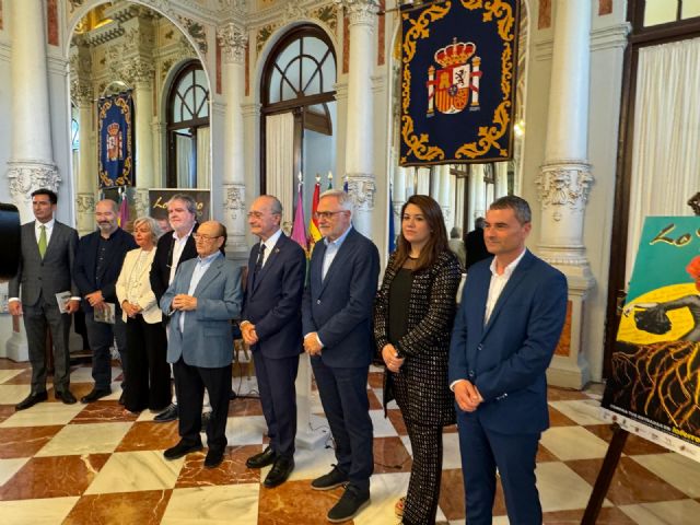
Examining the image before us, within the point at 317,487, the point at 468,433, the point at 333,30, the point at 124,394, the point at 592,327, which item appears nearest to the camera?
the point at 468,433

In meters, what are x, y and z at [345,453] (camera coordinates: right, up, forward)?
(-0.02, -0.96, 2.32)

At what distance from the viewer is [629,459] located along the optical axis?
271 centimetres

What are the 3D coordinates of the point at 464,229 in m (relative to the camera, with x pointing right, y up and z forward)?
(1.26, 0.37, 5.07)

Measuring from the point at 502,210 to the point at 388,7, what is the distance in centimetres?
436

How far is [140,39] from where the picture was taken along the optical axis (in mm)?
7480

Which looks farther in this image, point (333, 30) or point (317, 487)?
point (333, 30)

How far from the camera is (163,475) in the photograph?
8.09 ft

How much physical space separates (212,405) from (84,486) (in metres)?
0.72

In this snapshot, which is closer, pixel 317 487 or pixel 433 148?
pixel 317 487

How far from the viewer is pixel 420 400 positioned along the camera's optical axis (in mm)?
1875

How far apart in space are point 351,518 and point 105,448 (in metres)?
1.60

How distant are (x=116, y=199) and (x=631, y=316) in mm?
8155

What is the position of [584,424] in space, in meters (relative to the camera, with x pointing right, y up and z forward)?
(1.63, -1.13, 3.20)

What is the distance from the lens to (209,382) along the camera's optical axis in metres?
2.48

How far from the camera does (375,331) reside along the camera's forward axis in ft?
6.63

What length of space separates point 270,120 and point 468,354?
5494 millimetres

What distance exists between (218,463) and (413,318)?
1.51m

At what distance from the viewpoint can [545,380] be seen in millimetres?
1680

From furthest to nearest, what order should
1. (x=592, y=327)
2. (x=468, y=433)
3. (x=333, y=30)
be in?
(x=333, y=30) > (x=592, y=327) > (x=468, y=433)

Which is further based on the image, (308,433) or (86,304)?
(86,304)

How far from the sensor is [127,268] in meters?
3.22

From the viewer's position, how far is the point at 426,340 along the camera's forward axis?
5.93 ft
